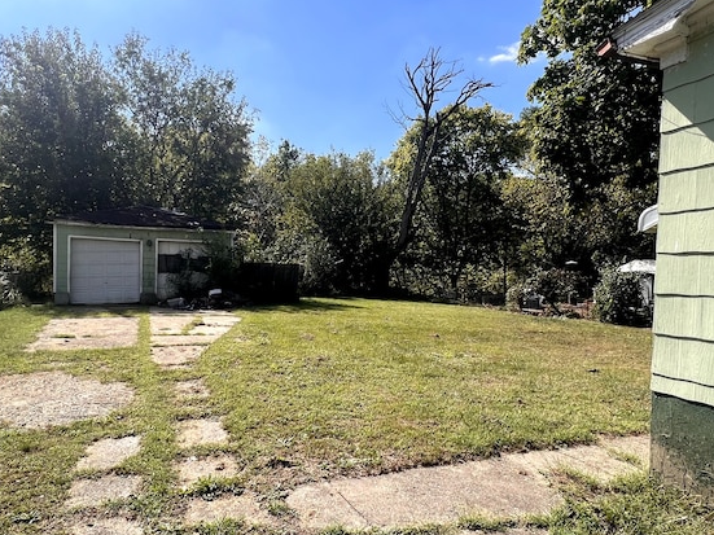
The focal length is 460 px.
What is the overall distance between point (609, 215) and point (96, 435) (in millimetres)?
17982

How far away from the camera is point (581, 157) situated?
8.64m

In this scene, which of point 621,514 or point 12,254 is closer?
point 621,514

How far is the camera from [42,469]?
2633mm

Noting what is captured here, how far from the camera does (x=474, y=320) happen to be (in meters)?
10.7

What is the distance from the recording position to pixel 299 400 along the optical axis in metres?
4.06

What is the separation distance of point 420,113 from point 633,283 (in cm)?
1218

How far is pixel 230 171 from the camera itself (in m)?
20.4

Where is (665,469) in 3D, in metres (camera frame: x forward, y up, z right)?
(2.67, -1.15, 1.74)

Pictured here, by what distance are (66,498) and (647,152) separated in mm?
9293

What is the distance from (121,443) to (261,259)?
1199 cm

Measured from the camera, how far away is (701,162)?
2.58m

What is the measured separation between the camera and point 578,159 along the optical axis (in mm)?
8690

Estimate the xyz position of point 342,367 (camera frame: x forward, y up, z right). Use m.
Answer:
(5.42, -1.18, -0.17)

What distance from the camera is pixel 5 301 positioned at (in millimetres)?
10760

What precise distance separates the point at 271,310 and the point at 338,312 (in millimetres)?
1677

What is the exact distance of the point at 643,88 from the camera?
293 inches

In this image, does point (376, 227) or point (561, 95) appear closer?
point (561, 95)

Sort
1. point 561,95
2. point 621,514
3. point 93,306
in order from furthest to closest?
1. point 93,306
2. point 561,95
3. point 621,514

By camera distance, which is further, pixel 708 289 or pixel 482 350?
pixel 482 350

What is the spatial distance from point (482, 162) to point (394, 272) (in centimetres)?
664

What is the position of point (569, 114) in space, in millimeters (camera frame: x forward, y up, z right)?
(8134, 2588, 3595)

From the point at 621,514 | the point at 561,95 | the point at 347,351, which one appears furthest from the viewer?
the point at 561,95
